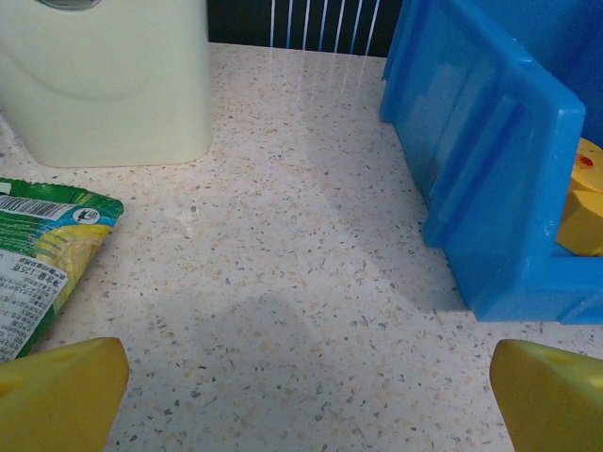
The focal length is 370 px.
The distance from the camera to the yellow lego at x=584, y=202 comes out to 8.3 inches.
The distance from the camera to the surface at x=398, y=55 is 10.2 inches.
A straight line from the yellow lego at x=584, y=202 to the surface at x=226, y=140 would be 9.3 inches long.
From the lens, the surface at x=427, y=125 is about 9.1 inches away.
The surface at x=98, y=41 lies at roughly 7.2 inches from the camera.
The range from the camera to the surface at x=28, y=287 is 6.1 inches.
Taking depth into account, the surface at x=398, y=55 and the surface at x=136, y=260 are 8.7 inches apart.
